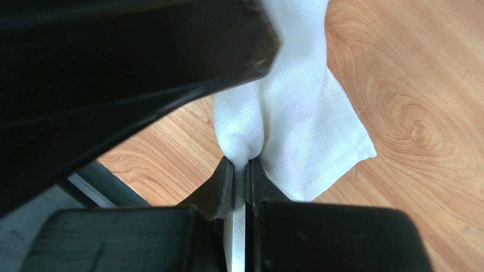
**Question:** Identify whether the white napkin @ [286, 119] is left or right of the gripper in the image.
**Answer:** Right.

